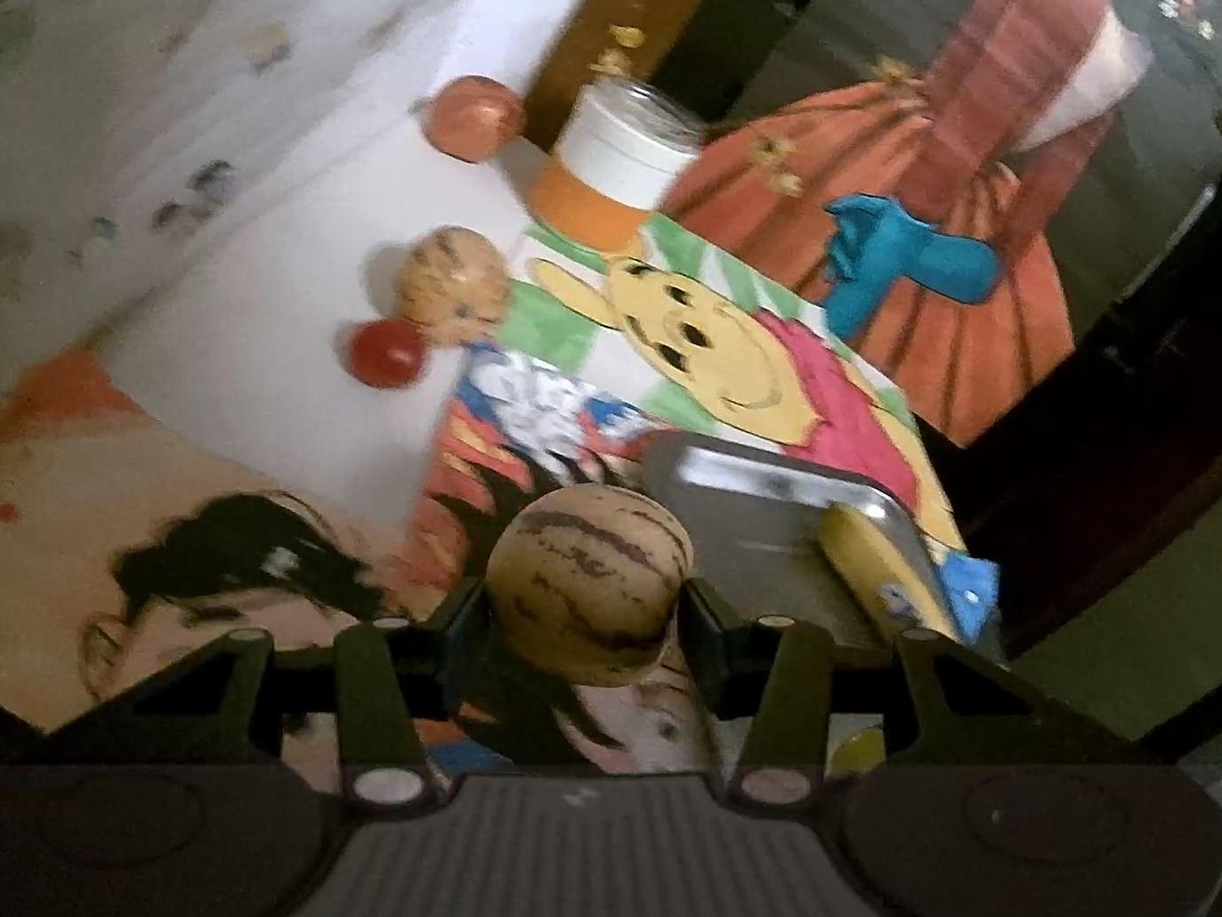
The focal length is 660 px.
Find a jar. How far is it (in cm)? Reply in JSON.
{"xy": [622, 149], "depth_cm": 37.8}
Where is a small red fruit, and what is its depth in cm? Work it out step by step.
Location: (385, 353)
Opposite edges: (347, 353), (427, 353)
Size in the image = 427 - 347 = 80 px
Real size: about 3.2 cm
Depth = focal length * real size / size in the image = 660 * 3.2 / 80 = 26.4 cm
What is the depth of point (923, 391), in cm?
84.1
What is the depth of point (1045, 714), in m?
0.064
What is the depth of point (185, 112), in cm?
14.9
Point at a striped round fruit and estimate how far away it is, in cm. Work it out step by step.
Location: (587, 571)
Opposite edges: (551, 672), (617, 488)
Size in the image = sqrt((617 - 551)^2 + (672 - 488)^2) = 195 px
Real size: about 4.4 cm
Depth = focal length * real size / size in the image = 660 * 4.4 / 195 = 14.9 cm
